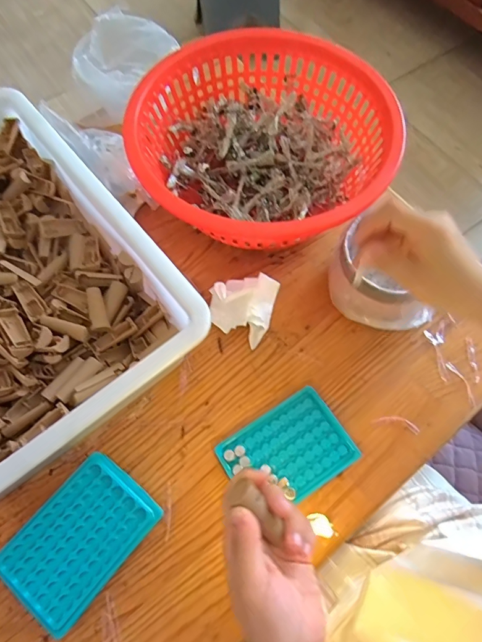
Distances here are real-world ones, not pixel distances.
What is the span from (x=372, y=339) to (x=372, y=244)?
21.1cm

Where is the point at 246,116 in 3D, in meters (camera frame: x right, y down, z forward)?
(0.007, -0.278, 0.559)

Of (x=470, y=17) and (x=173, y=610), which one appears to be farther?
(x=470, y=17)

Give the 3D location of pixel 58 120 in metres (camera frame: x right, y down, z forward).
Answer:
(-0.218, -0.240, 0.491)

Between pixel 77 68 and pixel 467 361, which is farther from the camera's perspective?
pixel 77 68

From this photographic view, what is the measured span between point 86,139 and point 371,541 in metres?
0.565

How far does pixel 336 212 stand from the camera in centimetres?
43.8

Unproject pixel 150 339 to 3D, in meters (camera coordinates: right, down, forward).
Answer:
(-0.096, 0.019, 0.434)

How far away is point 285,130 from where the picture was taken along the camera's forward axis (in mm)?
571

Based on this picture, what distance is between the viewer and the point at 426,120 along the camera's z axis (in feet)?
4.492

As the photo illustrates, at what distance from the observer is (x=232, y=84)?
1.953ft

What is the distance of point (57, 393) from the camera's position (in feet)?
1.298

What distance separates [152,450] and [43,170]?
35.4cm

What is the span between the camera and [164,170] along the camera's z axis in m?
0.540

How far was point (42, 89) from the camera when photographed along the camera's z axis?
4.836 ft

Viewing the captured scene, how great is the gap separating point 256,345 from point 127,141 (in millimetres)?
287

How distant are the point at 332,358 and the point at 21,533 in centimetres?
37.1

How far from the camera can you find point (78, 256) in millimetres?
464

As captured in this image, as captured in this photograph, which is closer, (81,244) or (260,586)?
(260,586)

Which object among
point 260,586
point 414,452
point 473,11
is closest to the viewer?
point 260,586

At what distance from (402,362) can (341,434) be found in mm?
119

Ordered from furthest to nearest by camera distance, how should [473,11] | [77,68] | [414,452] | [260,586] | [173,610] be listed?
[473,11] → [77,68] → [414,452] → [173,610] → [260,586]

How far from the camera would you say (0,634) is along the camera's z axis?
0.388m
